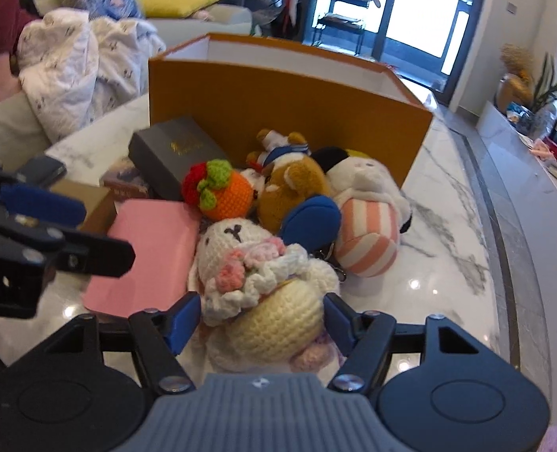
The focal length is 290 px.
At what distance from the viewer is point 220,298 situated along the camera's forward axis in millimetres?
121

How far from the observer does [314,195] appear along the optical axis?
20.5 centimetres

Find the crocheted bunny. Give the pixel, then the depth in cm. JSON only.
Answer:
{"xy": [263, 277], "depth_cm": 12.2}

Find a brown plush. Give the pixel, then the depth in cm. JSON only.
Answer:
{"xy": [290, 190], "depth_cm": 20.6}

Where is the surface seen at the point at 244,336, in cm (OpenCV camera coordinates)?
(-1.4, 4.7, 11.9)

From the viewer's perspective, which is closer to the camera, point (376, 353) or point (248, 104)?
point (376, 353)

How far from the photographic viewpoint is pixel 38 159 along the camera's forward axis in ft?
0.890

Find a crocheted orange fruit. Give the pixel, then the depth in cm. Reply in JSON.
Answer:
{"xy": [224, 193], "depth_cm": 21.5}

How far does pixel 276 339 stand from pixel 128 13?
1598 mm

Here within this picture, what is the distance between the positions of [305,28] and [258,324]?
3.083m

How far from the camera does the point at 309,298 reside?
0.403 feet

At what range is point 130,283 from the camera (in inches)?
7.17

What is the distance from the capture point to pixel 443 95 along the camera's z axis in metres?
2.405

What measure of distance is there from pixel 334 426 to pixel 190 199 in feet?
0.666

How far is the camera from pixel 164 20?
1.162 meters

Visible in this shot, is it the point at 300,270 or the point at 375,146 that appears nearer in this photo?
the point at 300,270

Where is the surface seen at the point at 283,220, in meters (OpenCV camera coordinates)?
(0.004, -0.004, 0.209)

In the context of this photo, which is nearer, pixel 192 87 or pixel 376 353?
pixel 376 353

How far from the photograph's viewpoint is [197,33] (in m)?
1.115

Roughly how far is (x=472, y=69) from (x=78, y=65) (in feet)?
9.584

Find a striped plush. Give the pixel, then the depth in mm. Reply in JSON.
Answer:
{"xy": [366, 230], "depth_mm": 205}
